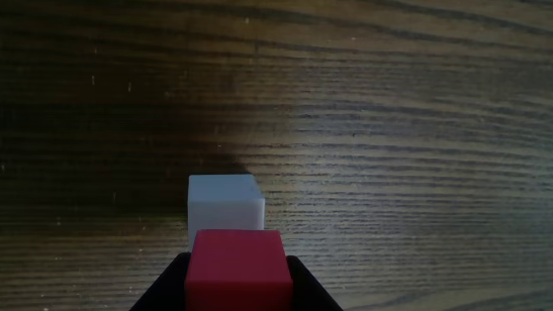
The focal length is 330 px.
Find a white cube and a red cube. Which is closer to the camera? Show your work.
White cube: at (224, 204), depth: about 10.9 cm
Red cube: at (240, 274), depth: about 8.0 cm
Comparison: 8.0 < 10.9
Answer: red cube
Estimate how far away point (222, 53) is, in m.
0.122
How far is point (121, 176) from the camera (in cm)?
12.9
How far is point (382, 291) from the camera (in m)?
0.157
